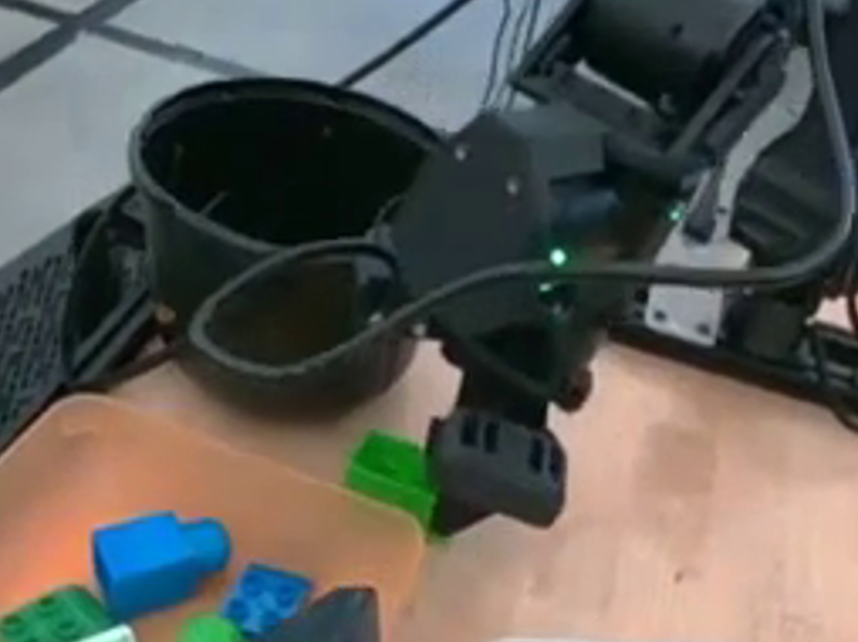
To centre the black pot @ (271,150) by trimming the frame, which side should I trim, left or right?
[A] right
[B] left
A
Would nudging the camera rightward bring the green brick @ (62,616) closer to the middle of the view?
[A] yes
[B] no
B
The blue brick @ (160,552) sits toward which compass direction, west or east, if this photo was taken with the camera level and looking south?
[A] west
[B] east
B
